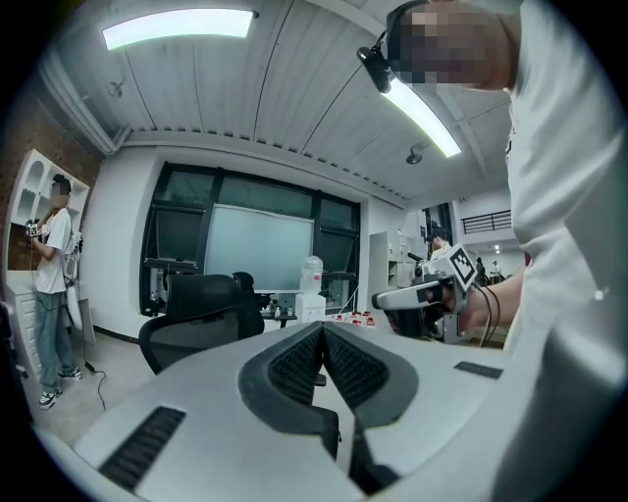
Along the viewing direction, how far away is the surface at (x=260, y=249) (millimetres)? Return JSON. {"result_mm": 2212}
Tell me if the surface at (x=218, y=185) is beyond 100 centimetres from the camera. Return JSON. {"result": true}
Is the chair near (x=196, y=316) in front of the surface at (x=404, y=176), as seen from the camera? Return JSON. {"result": true}
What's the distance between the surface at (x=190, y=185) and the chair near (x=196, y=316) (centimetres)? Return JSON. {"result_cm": 243.9}
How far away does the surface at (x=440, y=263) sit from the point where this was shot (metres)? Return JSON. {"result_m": 0.209}
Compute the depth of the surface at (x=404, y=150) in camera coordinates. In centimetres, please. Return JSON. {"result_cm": 173.6}
